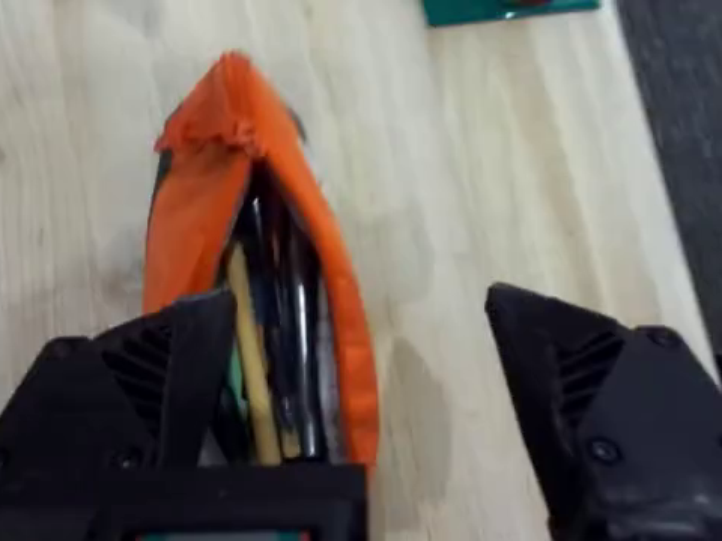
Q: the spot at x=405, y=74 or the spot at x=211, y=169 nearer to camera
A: The spot at x=211, y=169.
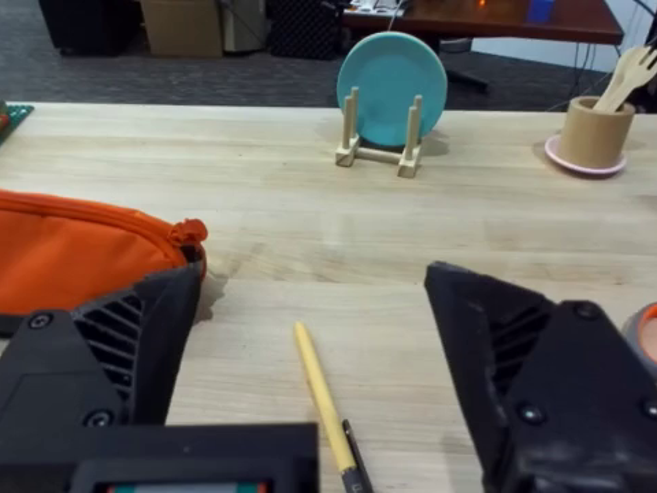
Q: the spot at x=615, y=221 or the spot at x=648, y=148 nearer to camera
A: The spot at x=615, y=221.
